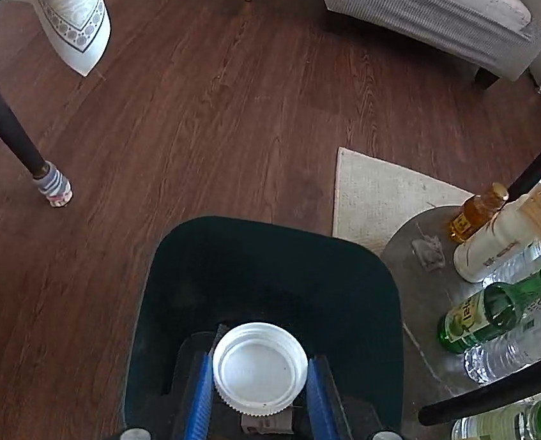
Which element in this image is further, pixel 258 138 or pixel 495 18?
pixel 495 18

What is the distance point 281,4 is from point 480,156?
0.79 meters

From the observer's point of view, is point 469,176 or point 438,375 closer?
point 438,375

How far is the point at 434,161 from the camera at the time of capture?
0.89 metres

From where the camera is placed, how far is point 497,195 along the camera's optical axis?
0.50 meters

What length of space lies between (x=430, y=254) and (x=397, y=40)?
96.0cm

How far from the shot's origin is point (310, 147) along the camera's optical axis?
81.6 centimetres

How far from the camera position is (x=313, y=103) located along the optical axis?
903mm

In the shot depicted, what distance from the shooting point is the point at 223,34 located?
1007mm

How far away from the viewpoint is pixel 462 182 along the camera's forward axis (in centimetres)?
87.5

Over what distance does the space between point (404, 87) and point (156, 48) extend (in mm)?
684

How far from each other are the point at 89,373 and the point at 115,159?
400 mm

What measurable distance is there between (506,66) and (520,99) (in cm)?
32.6

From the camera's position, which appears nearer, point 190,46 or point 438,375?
point 438,375

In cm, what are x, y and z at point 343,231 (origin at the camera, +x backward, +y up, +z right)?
(-71.2, -2.0, 13.3)

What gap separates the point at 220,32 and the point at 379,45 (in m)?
0.51

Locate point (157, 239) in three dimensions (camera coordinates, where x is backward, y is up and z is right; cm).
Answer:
(-63.2, -3.1, -18.7)

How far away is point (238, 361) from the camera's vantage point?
12.7 centimetres

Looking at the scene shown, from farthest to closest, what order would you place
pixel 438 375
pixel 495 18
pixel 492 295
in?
pixel 495 18 → pixel 438 375 → pixel 492 295

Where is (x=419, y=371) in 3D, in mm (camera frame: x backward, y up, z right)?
(-456, -191, 195)

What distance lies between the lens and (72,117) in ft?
2.44

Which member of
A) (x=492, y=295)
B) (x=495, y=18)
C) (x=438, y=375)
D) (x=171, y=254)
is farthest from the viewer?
(x=495, y=18)

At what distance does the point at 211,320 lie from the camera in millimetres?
539
